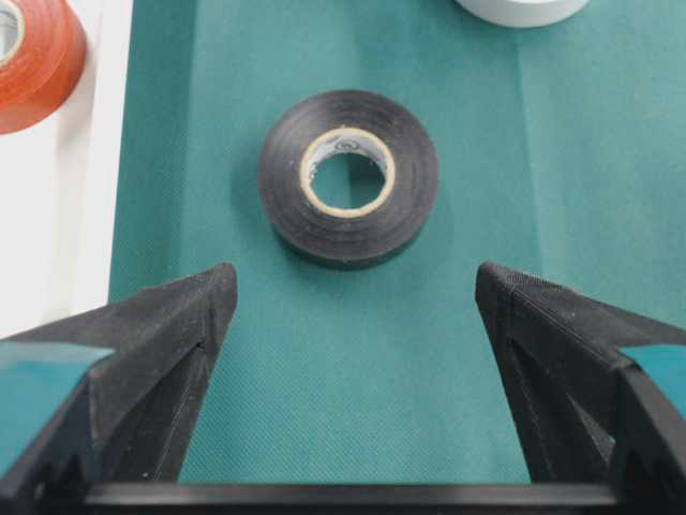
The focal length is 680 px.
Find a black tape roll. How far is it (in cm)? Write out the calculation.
Pixel: (334, 122)
Endpoints: (267, 137), (425, 216)
Size in the image = √((425 - 267)² + (216 - 137)²) = 177 px
Physical size ≈ 6.9 cm
Depth = focal length × physical size / size in the image = 680 × 6.9 / 177 = 26.5 cm
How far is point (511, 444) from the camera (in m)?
0.25
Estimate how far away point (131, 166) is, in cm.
28.3
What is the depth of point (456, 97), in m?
0.29
